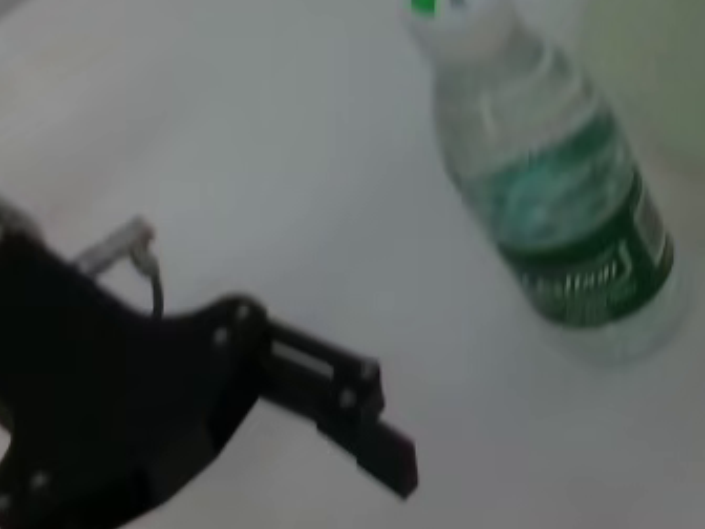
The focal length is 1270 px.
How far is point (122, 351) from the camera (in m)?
0.33
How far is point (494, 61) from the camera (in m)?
0.38
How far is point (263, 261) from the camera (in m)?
0.58
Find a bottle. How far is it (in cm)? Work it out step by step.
Pixel: (540, 164)
Opposite edges: (466, 205), (614, 116)
Apparent size = √((614 - 466)² + (205 - 116)²) = 173 px
True size ≈ 5.7 cm
Depth = focal length × true size / apparent size = 1270 × 5.7 / 173 = 41.8 cm
